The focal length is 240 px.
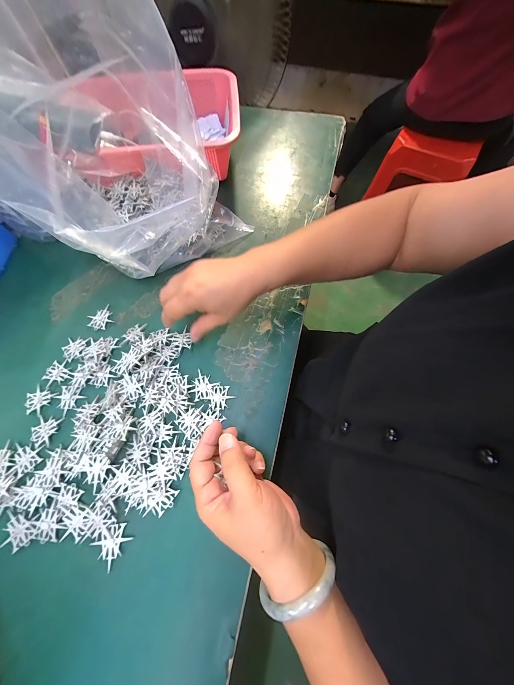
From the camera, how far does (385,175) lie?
3.618 feet

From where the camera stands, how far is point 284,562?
182mm

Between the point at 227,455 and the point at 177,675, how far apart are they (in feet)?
0.673

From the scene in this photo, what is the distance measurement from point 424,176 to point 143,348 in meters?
1.185

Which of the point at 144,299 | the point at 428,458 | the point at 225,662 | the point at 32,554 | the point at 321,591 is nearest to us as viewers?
the point at 428,458

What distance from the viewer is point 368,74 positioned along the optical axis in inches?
55.10

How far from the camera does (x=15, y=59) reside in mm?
348

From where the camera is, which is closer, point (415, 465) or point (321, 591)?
point (415, 465)

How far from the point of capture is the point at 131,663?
218 millimetres

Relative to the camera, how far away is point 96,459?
0.271m

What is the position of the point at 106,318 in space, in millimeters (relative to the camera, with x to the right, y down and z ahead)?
(-215, -34, 345)

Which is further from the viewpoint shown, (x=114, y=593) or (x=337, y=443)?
(x=114, y=593)

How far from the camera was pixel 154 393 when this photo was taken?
0.292 m

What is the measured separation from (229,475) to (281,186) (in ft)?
1.502

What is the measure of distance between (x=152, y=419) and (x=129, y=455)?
43 millimetres

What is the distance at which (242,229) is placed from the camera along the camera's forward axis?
15.83 inches

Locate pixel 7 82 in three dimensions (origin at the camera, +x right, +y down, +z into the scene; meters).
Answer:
(-0.365, -0.381, 0.354)

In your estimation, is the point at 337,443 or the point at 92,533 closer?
the point at 337,443

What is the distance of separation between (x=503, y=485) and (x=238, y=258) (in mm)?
271

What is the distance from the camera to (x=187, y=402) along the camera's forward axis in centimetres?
28.7

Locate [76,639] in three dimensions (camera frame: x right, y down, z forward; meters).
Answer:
(-0.165, 0.273, 0.221)

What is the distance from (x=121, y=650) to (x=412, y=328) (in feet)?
1.268

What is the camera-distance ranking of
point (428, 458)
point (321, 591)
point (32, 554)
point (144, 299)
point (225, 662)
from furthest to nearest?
1. point (144, 299)
2. point (32, 554)
3. point (225, 662)
4. point (321, 591)
5. point (428, 458)
